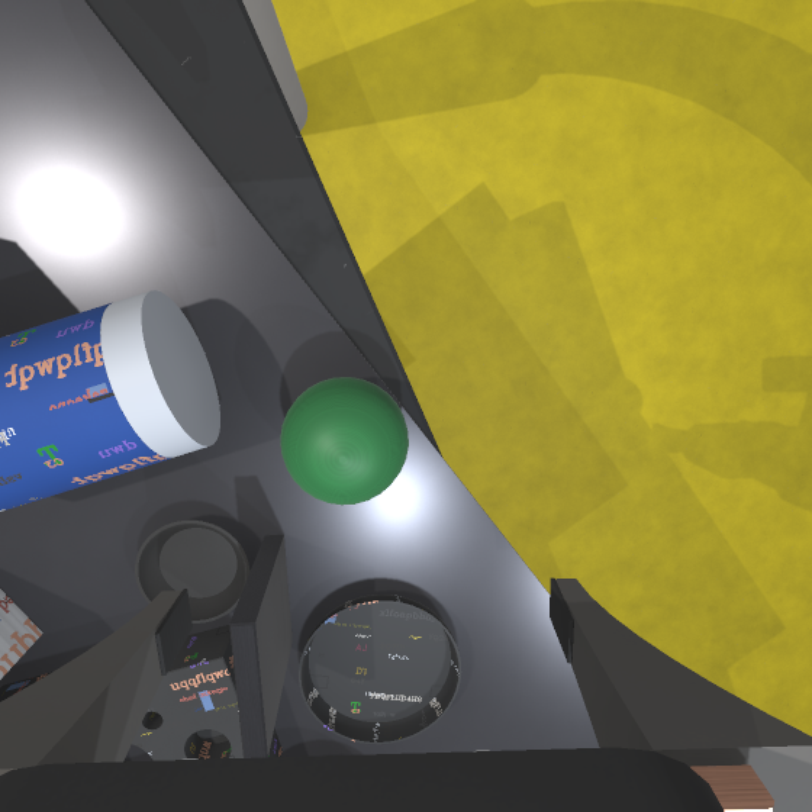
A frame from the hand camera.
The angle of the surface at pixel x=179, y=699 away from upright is 90 degrees.
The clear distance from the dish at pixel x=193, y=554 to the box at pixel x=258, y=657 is 0.006 m.
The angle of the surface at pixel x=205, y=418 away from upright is 0 degrees.
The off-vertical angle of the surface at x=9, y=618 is 0 degrees.
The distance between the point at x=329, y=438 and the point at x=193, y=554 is 0.110 m.
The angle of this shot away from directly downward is 13 degrees.
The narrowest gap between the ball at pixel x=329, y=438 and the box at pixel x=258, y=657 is 0.036 m.
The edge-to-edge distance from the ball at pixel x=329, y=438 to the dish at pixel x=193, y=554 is 0.047 m.
